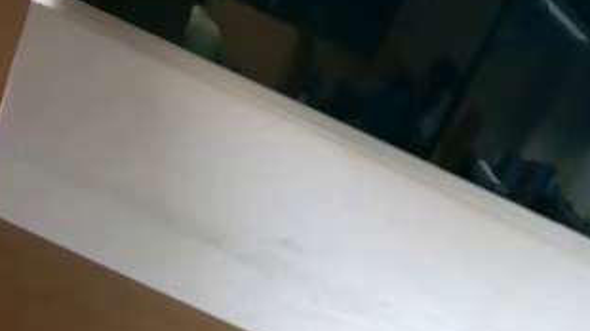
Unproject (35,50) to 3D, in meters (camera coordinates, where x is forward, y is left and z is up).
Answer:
(1.007, 0.412, 0.182)

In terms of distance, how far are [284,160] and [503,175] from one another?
1.190ft

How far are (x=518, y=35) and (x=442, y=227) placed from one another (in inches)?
13.08

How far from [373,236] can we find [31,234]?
0.567m

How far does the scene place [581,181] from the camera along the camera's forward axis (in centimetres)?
100.7

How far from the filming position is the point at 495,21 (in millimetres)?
988

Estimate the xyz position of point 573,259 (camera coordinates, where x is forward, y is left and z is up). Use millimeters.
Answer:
(990, -459, -155)

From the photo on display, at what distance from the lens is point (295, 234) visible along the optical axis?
1017 mm

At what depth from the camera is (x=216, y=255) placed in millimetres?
1031

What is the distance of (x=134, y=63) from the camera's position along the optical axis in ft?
3.278

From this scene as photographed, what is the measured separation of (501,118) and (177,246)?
0.573 meters

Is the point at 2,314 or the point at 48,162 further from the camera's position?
the point at 48,162

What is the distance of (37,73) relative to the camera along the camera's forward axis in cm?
101.2

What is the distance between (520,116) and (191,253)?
588 mm

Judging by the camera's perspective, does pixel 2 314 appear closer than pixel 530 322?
Yes

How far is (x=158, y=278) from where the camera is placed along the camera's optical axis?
104.2cm

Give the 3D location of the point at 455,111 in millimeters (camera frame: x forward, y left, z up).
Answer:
(1004, -263, 88)

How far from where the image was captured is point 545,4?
3.225 feet

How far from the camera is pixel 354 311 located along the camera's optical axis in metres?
1.027

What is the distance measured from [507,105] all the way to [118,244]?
681mm
